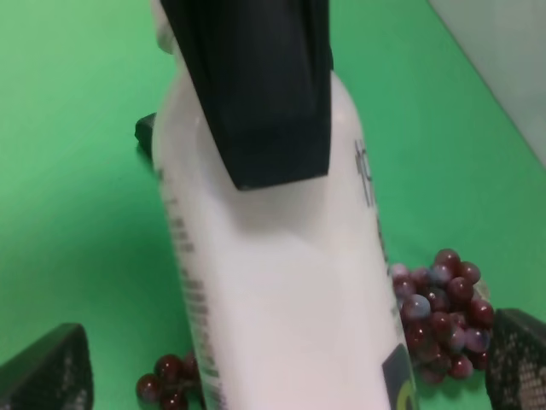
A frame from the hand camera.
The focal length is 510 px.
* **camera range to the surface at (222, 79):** 11.0 cm
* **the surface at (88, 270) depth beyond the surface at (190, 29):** 26.2 cm
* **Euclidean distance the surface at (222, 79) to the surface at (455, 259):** 33.5 cm
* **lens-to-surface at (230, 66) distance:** 10.8 cm
